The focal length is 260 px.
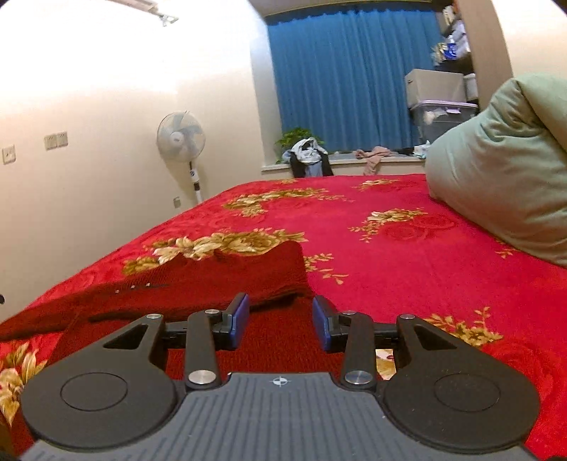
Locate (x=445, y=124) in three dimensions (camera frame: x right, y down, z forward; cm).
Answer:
(130.3, -89.2, 166.6)

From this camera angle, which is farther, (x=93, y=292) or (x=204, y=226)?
(x=204, y=226)

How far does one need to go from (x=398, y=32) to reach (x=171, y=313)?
117.24 inches

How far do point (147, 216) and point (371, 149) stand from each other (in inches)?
84.31

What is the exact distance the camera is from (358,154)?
1958 millimetres

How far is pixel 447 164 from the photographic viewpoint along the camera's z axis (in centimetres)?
74.2

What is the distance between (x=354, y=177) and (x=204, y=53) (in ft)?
5.901

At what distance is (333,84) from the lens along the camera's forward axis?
7.646 feet

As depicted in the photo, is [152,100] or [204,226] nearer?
[204,226]

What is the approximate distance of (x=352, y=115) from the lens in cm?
238.7

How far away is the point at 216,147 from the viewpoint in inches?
86.75

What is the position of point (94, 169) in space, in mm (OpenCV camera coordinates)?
(-1253, -459, 1422)

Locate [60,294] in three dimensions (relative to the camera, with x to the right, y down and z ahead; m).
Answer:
(-0.604, 0.156, 0.530)

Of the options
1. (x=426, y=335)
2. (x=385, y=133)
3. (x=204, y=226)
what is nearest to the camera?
(x=426, y=335)

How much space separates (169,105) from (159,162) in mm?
566

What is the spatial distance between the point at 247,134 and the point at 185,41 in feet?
4.006

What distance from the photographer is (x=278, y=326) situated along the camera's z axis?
36.3cm

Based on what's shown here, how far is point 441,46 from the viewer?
1603 millimetres

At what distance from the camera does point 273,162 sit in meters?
2.377

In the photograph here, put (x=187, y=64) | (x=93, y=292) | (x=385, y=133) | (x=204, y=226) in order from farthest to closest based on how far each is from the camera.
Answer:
(x=385, y=133) > (x=187, y=64) > (x=204, y=226) > (x=93, y=292)

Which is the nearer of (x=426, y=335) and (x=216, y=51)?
(x=426, y=335)

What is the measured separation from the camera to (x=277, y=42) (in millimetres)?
2320

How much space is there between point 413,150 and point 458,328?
2098mm
